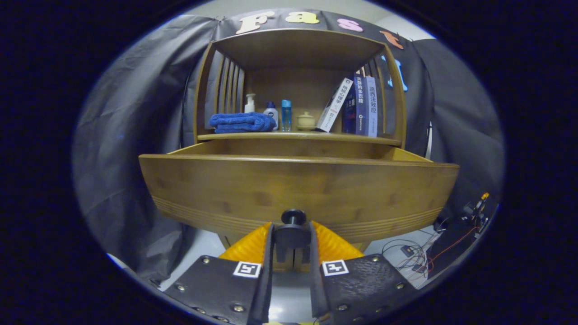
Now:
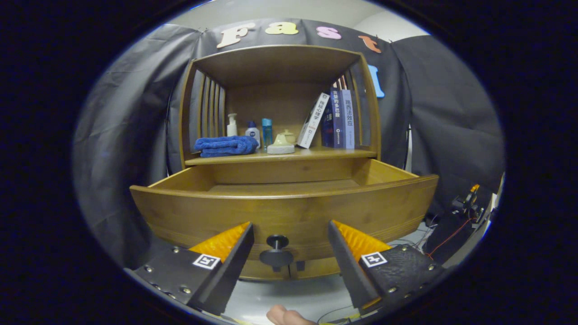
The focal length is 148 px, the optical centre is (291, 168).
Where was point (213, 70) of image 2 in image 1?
[233, 51]
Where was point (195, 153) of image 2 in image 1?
[209, 129]
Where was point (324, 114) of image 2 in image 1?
[347, 99]
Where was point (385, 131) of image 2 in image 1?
[406, 125]
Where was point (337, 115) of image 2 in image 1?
[360, 101]
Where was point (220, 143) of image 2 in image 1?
[236, 119]
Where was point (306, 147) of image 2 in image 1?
[326, 130]
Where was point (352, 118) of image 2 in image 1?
[376, 105]
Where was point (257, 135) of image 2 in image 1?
[275, 116]
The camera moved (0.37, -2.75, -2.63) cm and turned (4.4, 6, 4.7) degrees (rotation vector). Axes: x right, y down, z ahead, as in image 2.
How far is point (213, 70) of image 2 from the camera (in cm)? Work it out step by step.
In image 1: (233, 51)
Lens distortion: too large to triangulate
Estimated depth ≈ 37.3 cm
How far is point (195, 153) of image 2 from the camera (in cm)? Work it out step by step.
In image 1: (209, 129)
Lens distortion: too large to triangulate
Estimated depth ≈ 38.7 cm
